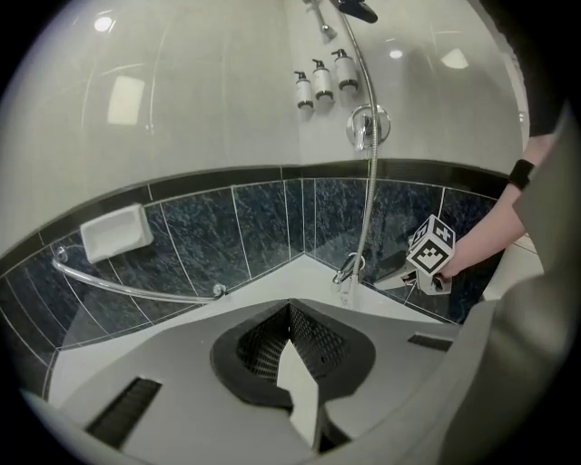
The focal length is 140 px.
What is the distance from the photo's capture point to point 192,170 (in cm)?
35.1

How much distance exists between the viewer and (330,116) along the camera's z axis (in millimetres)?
414

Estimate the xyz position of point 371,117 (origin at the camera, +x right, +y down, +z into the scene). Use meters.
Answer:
(0.248, -0.333, 0.300)

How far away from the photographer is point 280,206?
599 mm

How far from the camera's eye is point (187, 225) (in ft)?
1.257

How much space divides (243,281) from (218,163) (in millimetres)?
482

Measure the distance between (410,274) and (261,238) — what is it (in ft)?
1.694

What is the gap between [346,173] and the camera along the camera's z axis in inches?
17.90

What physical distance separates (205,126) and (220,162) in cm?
12.5

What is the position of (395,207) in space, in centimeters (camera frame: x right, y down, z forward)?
(33.1, -7.0, 35.8)

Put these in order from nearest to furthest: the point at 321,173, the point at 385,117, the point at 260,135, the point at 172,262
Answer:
the point at 385,117, the point at 172,262, the point at 260,135, the point at 321,173

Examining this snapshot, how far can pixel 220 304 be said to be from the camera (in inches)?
19.41

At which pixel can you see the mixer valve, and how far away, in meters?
(368, 125), 0.305 meters

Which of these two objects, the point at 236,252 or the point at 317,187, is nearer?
the point at 236,252

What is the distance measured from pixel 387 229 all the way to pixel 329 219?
24.2 centimetres

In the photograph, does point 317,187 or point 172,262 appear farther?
point 317,187

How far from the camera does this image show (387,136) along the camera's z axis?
30.6cm

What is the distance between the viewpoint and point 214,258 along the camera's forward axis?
1.533ft
